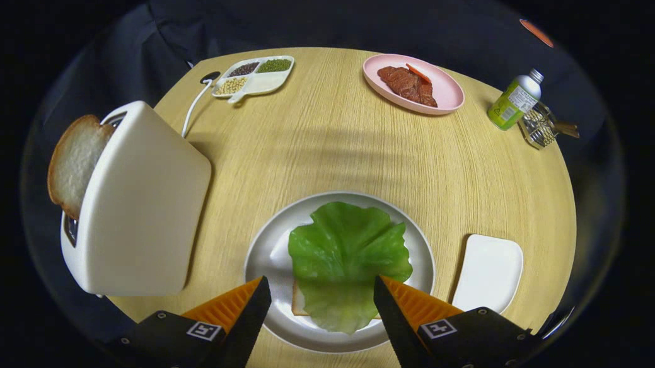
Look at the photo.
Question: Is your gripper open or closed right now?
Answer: My gripper is open.

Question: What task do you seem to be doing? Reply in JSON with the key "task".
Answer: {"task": "making a sandwich by placing lettuce on bread"}

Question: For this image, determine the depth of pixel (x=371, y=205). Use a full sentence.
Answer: Measured from the camera, pixel (x=371, y=205) is 22.8 cm away.

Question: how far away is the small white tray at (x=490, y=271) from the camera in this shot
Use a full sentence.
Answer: The estimated depth of the small white tray at (x=490, y=271) from the camera is 20.0 cm.

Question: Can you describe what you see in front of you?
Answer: I see a wooden table with a plate holding a large green lettuce leaf on top of bread, right in front of my gripper. A white toaster with a slice of bread in it stands on the left, and a pink plate of meat sits toward the back. There is also a white divided dish with small foods in it, a green bottle with a pale cap, a metal utensil and a small white tray.

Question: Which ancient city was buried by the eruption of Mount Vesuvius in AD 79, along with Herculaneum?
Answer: Pompeii

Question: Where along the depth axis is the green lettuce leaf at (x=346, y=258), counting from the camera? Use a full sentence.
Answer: The distance between the camera and the green lettuce leaf at (x=346, y=258) comes out to 19.5 cm.

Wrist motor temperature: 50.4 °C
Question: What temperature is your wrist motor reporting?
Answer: My wrist motor is reporting 50.4 °C.

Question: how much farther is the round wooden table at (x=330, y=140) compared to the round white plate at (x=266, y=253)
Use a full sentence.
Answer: The distance from the camera to the round wooden table at (x=330, y=140) exceeds that to the round white plate at (x=266, y=253) by 8.4 cm.

